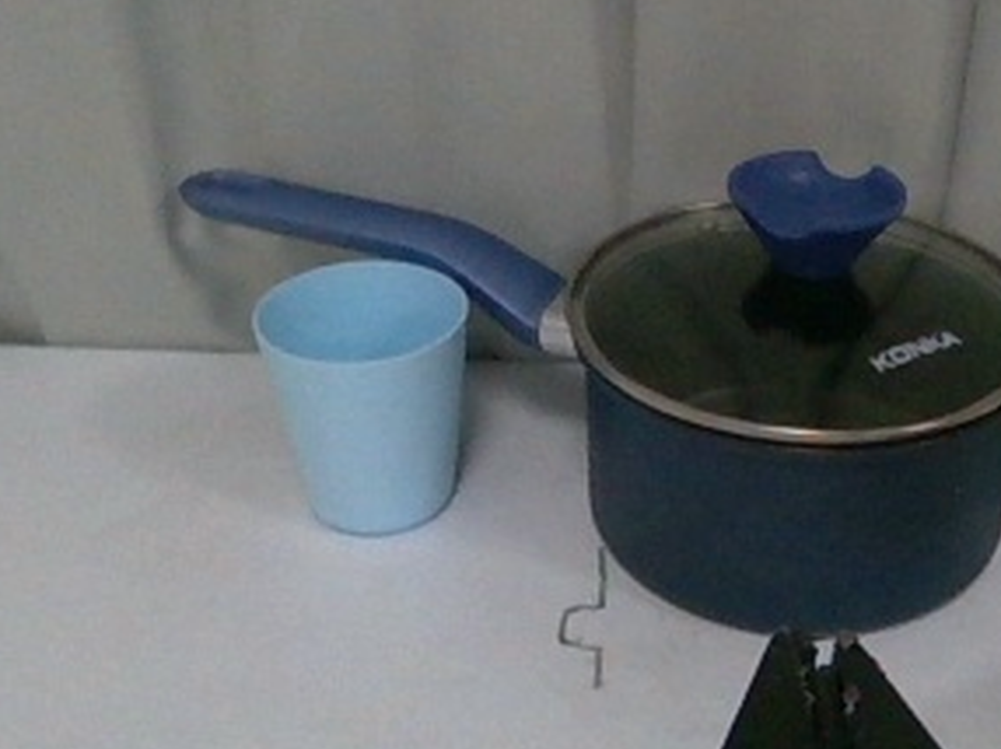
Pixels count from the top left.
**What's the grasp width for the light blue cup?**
Approx. 0.065 meters.

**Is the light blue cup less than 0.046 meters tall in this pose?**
Nope.

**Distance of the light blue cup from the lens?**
Approx. 0.549 meters.

